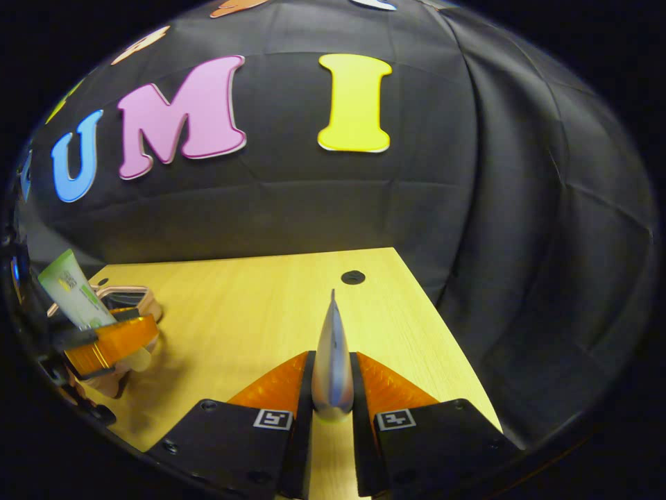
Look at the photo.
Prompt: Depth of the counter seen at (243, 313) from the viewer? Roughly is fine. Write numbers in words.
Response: Thirty-nine centimetres

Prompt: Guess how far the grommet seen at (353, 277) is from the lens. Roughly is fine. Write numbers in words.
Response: Fifty-one centimetres

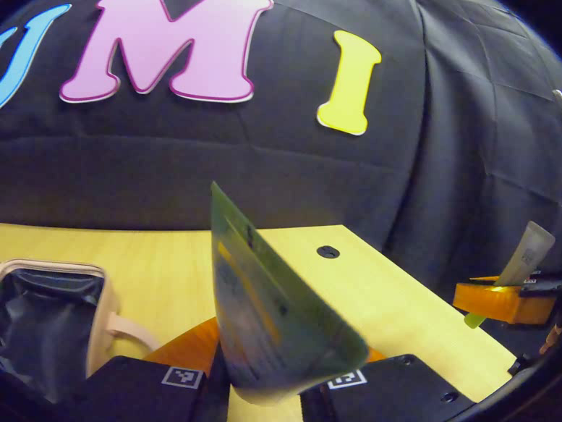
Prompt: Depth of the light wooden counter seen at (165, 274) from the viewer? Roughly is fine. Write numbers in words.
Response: Thirty-six centimetres

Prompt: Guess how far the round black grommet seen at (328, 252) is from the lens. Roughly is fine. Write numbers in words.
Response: Fifty-one centimetres

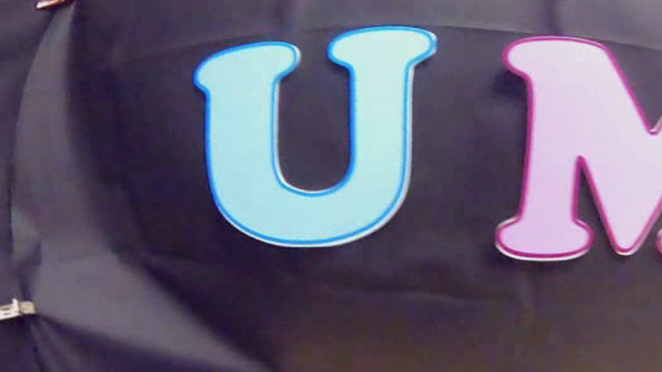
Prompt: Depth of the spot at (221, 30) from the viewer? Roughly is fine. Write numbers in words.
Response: Fifty-nine centimetres

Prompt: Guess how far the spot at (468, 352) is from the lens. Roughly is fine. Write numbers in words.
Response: Forty-nine centimetres

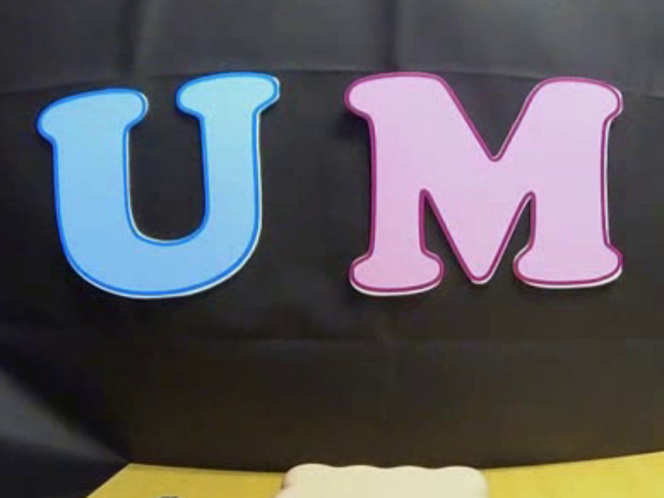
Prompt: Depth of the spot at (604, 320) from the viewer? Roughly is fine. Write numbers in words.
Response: Sixty-nine centimetres

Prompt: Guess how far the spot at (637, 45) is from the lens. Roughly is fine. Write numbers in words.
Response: Sixty-six centimetres

